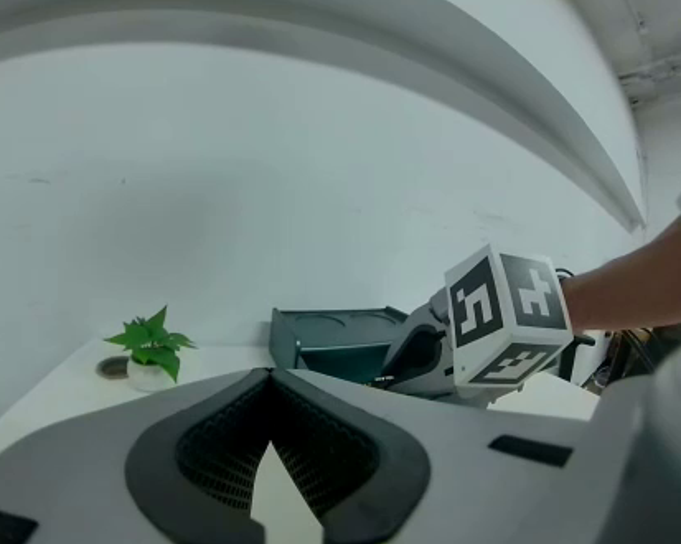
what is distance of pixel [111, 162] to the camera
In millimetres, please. 276 millimetres
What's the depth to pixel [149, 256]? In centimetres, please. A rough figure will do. 33 centimetres
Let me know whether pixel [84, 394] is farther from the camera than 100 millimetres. yep
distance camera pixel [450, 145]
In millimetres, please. 588 millimetres
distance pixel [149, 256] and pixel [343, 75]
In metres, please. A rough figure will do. 0.53 metres
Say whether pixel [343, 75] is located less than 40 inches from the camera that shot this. yep
